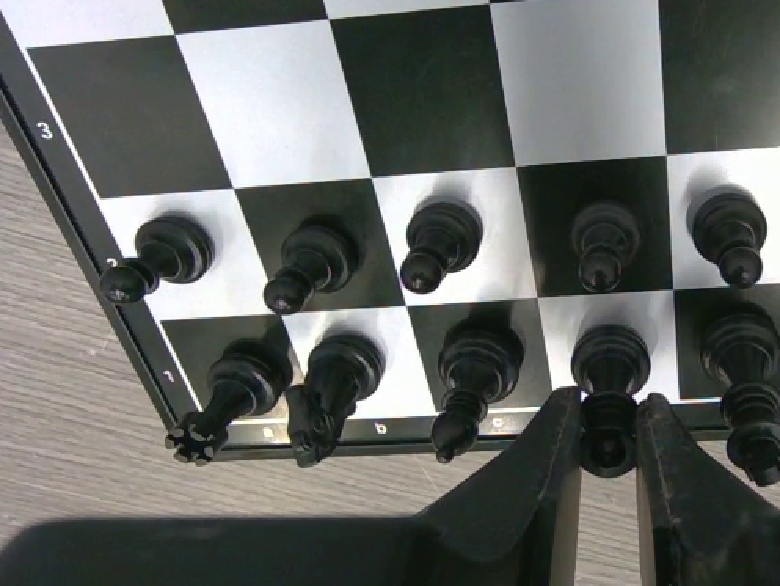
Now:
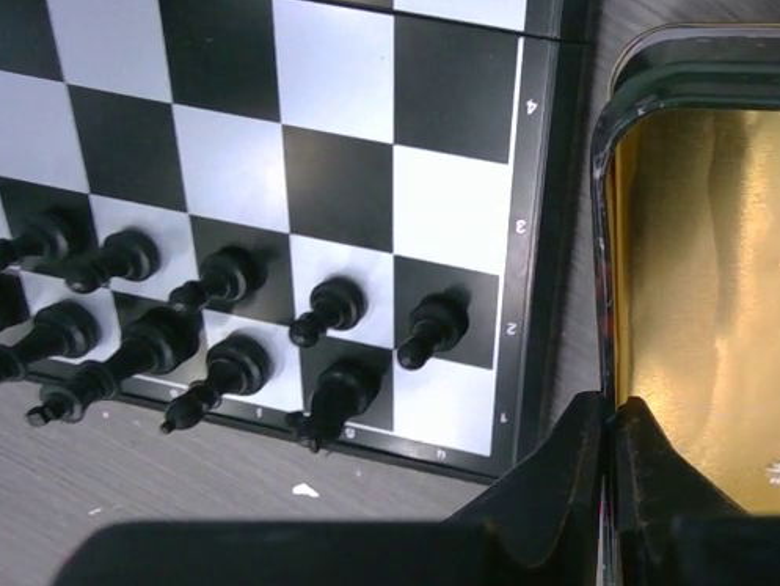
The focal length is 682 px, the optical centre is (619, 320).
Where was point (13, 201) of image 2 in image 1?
[543, 201]
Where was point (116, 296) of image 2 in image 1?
[682, 297]
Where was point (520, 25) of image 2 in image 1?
out of view
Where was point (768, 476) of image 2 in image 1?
out of view
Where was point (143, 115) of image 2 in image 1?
[777, 6]
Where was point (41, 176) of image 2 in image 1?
[595, 150]
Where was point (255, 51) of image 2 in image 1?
out of view
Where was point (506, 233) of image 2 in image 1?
out of view
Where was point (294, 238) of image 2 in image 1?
out of view
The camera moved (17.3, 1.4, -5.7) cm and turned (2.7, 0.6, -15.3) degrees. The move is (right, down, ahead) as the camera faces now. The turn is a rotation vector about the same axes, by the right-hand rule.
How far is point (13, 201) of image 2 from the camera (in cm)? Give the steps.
In image 1: (543, 201)
Lens distortion: too large to triangulate
Depth by eye ≈ 20.4 cm
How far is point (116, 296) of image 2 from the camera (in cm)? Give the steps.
In image 1: (682, 297)
Lens distortion: small
Without the rotation = (682, 297) rotated by (-2.7, -0.6, 15.3) degrees = (674, 345)
Parallax in x = 674 − 116 = 558 px
Pixels from centre = 674 − 619 = 55 px
Depth = (focal length × move right − pixels from centre × move ahead) / parallax = (682 × 17.3 − 55 × (-5.7)) / 558 = (11798.6 − (-313.5)) / 558 = 12112.1 / 558 = 21.7 cm
